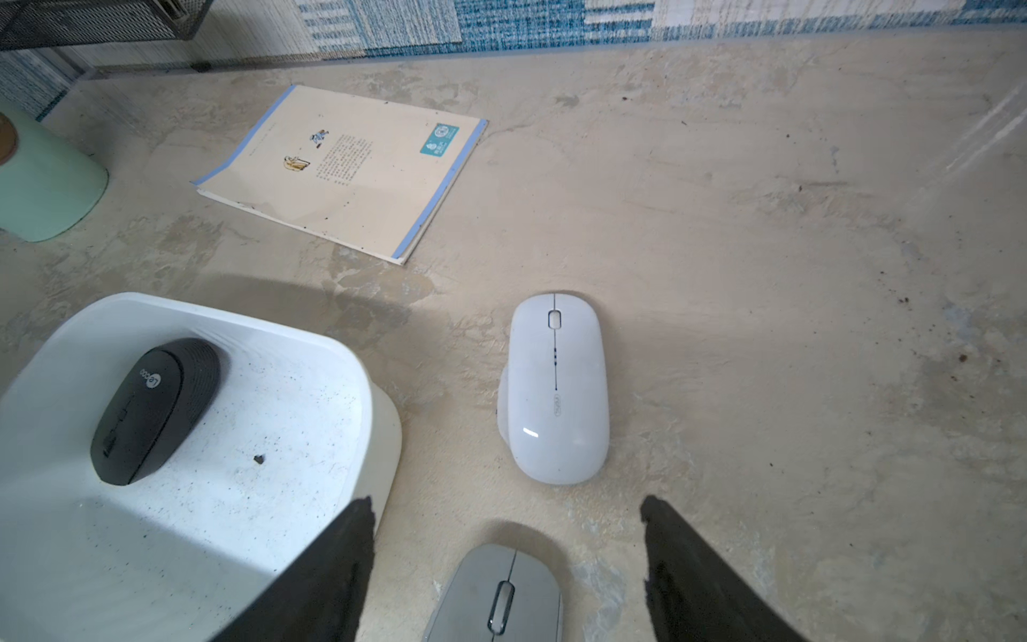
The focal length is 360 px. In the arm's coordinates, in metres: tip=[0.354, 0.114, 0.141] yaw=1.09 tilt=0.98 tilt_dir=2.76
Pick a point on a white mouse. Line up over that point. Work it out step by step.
White mouse: at (554, 402)
Going straight down, the gripper lands at: (543, 530)
Offset right in the image: about 0.011 m
Offset up in the image: about 0.059 m
Image right, in the arm's axes = (cos(yaw), sin(yaw)) = (cos(1.09), sin(1.09)) = (0.462, 0.887)
Image up, in the arm's axes = (-sin(yaw), cos(yaw)) = (-0.887, 0.462)
Move = offset right * image right + offset up * image up = 0.011 * (0.462, 0.887) + 0.059 * (-0.887, 0.462) = (-0.047, 0.037) m
Goal = tip + move = (0.354, 0.114) + (-0.047, 0.037) = (0.307, 0.151) m
Length of the move = sqrt((-0.047)^2 + 0.037^2) = 0.060 m
Lined up to begin with (within 0.02 m)? 0.060 >= 0.02, so no
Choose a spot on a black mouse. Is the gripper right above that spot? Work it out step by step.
Black mouse: at (169, 386)
Going straight down, the gripper lands at: (543, 530)
Offset right in the image: about -0.255 m
Offset up in the image: about 0.080 m
Image right, in the arm's axes = (cos(yaw), sin(yaw)) = (cos(1.09), sin(1.09)) = (0.462, 0.887)
Image up, in the arm's axes = (-sin(yaw), cos(yaw)) = (-0.887, 0.462)
Move = offset right * image right + offset up * image up = -0.255 * (0.462, 0.887) + 0.080 * (-0.887, 0.462) = (-0.189, -0.189) m
Goal = tip + move = (0.354, 0.114) + (-0.189, -0.189) = (0.165, -0.075) m
Length of the move = sqrt((-0.189)^2 + (-0.189)^2) = 0.267 m
Lined up (within 0.02 m)? 0.267 >= 0.02, so no
